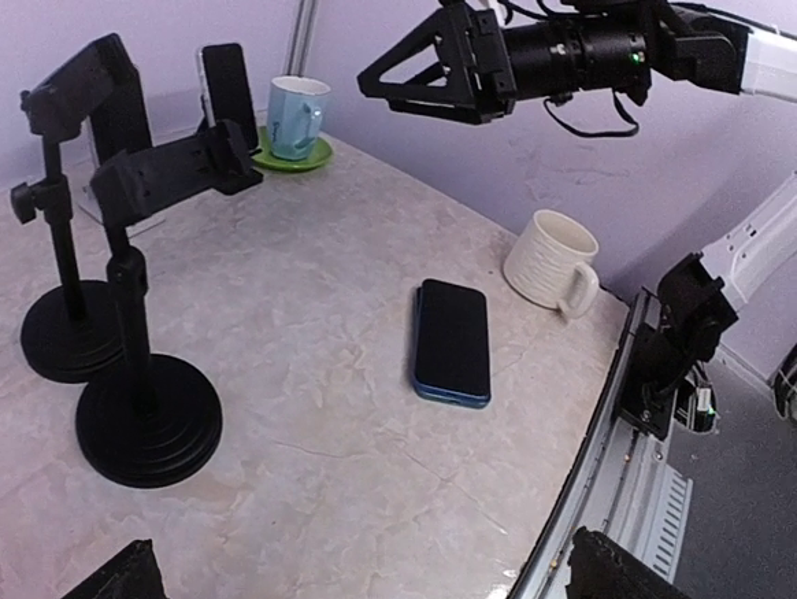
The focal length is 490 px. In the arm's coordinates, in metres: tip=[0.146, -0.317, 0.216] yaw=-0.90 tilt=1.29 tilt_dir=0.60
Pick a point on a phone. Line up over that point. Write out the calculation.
Phone: at (451, 335)
Spot straight below the gripper: below the picture
Gap right in the picture ≈ 0.133 m
Gap up in the picture ≈ 0.296 m
Picture right, in the arm's axes = (cos(yaw), sin(yaw)) = (cos(-0.90), sin(-0.90)) = (0.622, -0.783)
Picture up, in the arm's axes = (-sin(yaw), cos(yaw)) = (0.783, 0.622)
Move = gap right × picture right + gap up × picture up = 0.133 × (0.622, -0.783) + 0.296 × (0.783, 0.622) = (0.314, 0.080) m
New position = tip + move = (0.146, -0.317) + (0.314, 0.080) = (0.460, -0.237) m
Length of the move = √(0.314² + 0.080²) = 0.324 m
Lined up to begin with (within 0.02 m)? 0.324 ≥ 0.02, so no
